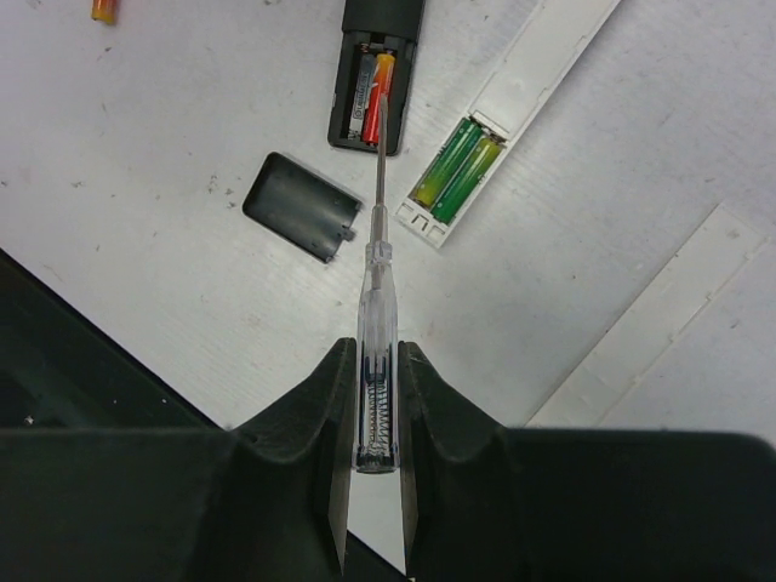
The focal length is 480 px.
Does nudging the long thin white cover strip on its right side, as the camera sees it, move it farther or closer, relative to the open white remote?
Closer.
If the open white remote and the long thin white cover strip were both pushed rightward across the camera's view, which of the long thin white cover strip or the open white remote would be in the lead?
The long thin white cover strip.
